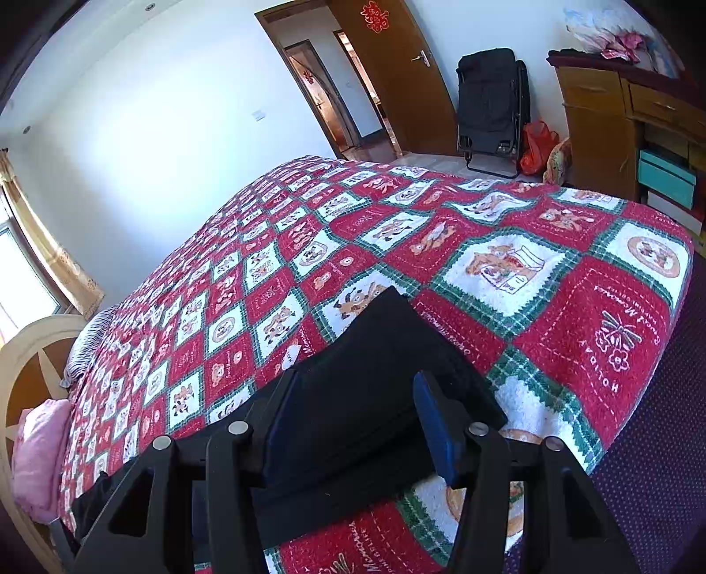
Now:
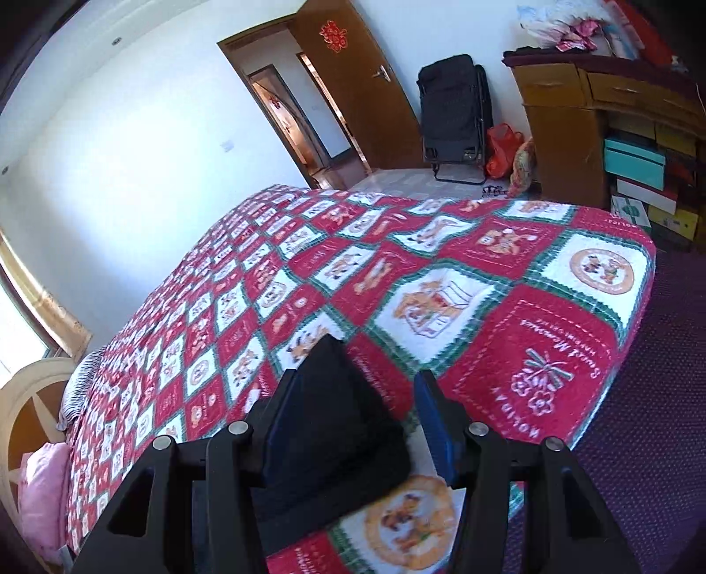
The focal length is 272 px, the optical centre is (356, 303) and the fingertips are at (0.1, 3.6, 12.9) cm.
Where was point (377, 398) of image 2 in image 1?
[457, 351]
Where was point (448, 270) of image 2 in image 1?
[516, 236]
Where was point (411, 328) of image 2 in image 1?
[490, 283]
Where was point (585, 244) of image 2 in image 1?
[637, 232]
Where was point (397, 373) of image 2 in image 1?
[476, 326]
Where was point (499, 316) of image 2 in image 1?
[574, 280]
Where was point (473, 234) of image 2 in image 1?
[533, 210]
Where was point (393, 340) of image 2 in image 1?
[469, 295]
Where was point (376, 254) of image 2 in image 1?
[432, 219]
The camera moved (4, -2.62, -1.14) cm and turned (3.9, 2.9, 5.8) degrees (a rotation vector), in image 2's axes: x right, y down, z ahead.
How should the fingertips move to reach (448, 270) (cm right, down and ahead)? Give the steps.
Same point in image 1: (516, 236)
Lens distortion: too large to triangulate
Estimated depth ≈ 20.4 cm
Right of the camera ≈ 7.2 cm
Down from the camera ≈ -2.7 cm
Offset = (right, down, depth) - fingertips = (7.2, -2.7, 20.4) - (0.1, 3.6, 12.9) = (7.1, -6.3, 7.5) cm
Between the fingers? no
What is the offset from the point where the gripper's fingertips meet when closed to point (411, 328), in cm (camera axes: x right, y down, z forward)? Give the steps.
Same point in image 1: (490, 283)
Lens distortion: too large to triangulate
Estimated depth ≈ 17.7 cm
Right of the camera = (x - centre x) * depth / focal length = (411 - 356) * 17.7 / 272 = 3.6 cm
Down from the camera = (y - centre y) * depth / focal length = (328 - 303) * 17.7 / 272 = 1.6 cm
Offset = (right, down, depth) - fingertips = (3.6, 1.6, 17.7) - (0.1, 3.6, 12.9) = (3.5, -2.0, 4.8) cm
Between the fingers? no
